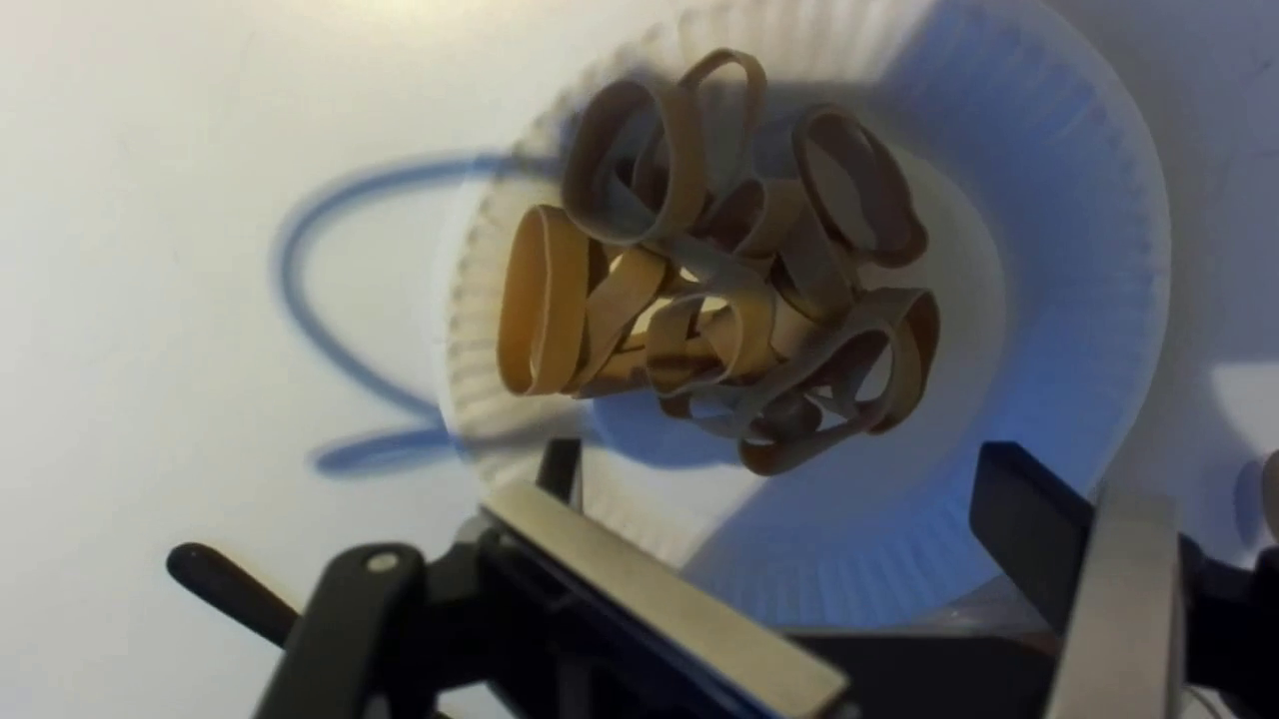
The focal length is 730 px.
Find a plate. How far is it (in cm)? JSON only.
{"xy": [832, 545], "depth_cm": 27.1}
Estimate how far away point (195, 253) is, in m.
0.223
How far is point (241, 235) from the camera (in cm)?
22.1
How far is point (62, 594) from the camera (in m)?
0.282
